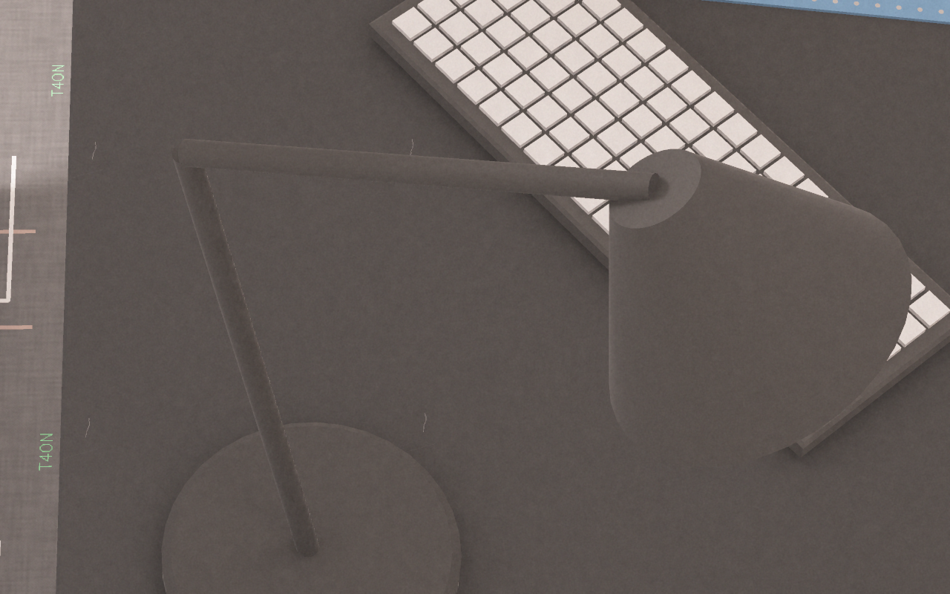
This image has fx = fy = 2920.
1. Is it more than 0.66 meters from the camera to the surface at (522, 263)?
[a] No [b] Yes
[b] Yes
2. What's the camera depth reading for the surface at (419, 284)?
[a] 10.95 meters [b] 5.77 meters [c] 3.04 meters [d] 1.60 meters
[d] 1.60 meters
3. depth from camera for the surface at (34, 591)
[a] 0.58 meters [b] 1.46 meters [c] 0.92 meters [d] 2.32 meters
[d] 2.32 meters
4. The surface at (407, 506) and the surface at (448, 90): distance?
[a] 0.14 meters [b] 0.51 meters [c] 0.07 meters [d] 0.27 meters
[d] 0.27 meters
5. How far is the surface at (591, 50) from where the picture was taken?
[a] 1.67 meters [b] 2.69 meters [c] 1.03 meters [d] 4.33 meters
[a] 1.67 meters
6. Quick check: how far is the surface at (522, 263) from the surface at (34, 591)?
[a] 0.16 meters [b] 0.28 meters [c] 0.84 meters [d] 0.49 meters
[c] 0.84 meters
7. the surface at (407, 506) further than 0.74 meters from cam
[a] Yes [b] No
[a] Yes
